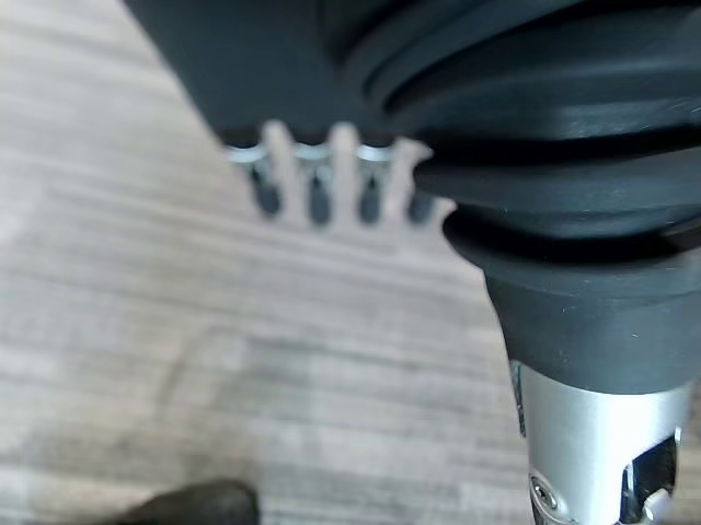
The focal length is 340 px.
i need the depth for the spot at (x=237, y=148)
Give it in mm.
It's 109mm away.
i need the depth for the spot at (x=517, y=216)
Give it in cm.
7.1cm or so.
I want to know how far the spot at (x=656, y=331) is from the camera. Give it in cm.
Roughly 7.3cm.
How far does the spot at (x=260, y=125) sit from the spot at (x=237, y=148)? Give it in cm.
The distance is about 1.4cm.
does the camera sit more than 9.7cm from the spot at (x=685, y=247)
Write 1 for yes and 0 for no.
0
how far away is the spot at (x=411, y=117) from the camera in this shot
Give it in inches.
Close to 2.9in.
